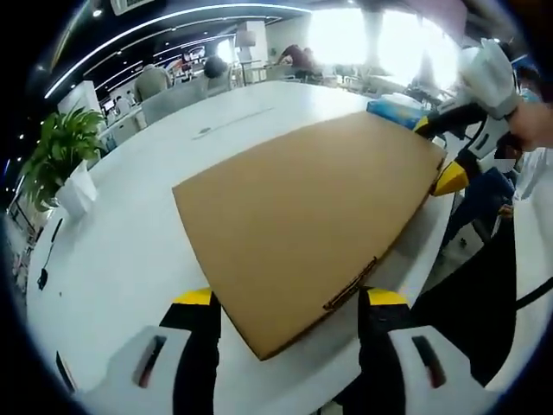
Operator: Between pixel (173, 221) and pixel (277, 349), which is nearer the lens?
Robot: pixel (277, 349)
Operator: Determine whether pixel (212, 171) is positioned at a distance of less than 30 centimeters from the camera. (yes/no)
Robot: yes
Operator: For the log: distance between pixel (277, 323) and pixel (326, 300)? Roughly is fine.
Robot: 3 centimeters
Operator: Of pixel (275, 362) and pixel (326, 300), which lies nearer to the camera?
Robot: pixel (326, 300)
Operator: Which sits closer to the camera, pixel (277, 323) or pixel (348, 98), in this frame?
Robot: pixel (277, 323)
Operator: Pixel (212, 171) from pixel (277, 349), distance? Roughly is fine.
Robot: 15 centimeters
